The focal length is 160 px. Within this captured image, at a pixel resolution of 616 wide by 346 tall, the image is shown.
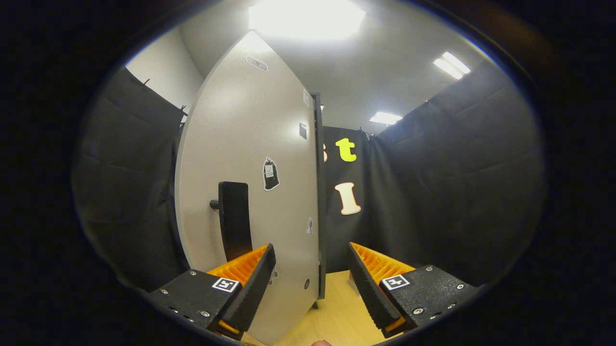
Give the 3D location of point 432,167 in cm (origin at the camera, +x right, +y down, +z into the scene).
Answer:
(78.3, -6.6, 74.3)

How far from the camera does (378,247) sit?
3.398 feet

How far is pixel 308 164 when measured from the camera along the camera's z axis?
15.10 inches

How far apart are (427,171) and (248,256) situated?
3.518 feet

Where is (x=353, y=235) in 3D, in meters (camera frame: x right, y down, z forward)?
(0.352, 0.530, 1.102)

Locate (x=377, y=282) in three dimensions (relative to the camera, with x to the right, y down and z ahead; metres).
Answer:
(0.045, 0.078, 0.070)

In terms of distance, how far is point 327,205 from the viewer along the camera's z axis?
116.3 centimetres

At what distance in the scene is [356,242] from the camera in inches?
42.64

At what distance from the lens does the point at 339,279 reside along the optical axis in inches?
27.04

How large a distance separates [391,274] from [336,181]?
3.930ft

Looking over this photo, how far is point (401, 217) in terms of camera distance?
96.9cm

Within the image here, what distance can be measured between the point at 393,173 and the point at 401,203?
0.292 metres

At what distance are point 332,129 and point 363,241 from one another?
1212mm

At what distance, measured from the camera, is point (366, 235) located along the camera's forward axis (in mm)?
1117

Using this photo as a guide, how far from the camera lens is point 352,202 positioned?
47.78 inches

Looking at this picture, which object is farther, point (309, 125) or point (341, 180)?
point (341, 180)

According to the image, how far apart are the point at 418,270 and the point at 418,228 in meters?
1.042

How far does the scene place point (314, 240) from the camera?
37.9 centimetres

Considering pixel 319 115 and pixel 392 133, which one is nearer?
pixel 319 115

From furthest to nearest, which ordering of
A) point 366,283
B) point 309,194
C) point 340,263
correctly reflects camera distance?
point 340,263
point 309,194
point 366,283

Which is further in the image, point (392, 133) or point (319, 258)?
point (392, 133)

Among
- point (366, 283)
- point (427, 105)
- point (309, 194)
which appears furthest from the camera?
point (427, 105)

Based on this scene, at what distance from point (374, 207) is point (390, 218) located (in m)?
0.176
